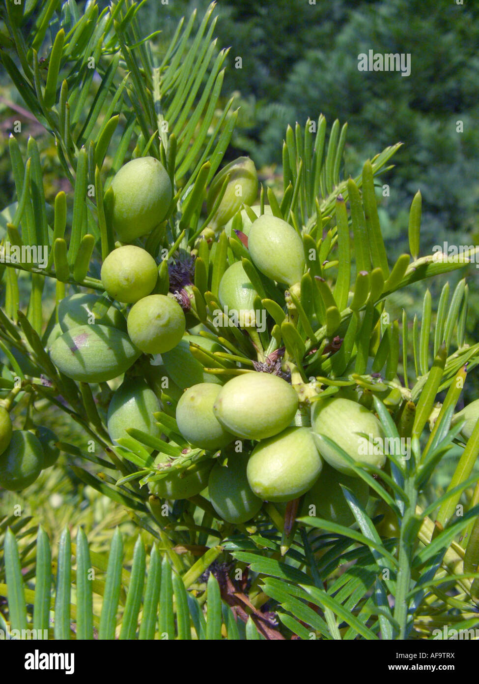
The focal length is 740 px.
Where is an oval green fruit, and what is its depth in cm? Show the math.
Location: (94, 353)
Endpoints: (50, 354), (139, 353)
Span in the image = √((139 − 50)² + (354 − 353)²) = 89 px
Real span ≈ 2.5 cm
Depth = focal length × real span ÷ span in the image = 740 × 2.5 ÷ 89 = 20.8 cm
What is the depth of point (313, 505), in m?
0.21
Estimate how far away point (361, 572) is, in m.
0.20
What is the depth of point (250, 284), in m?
0.21
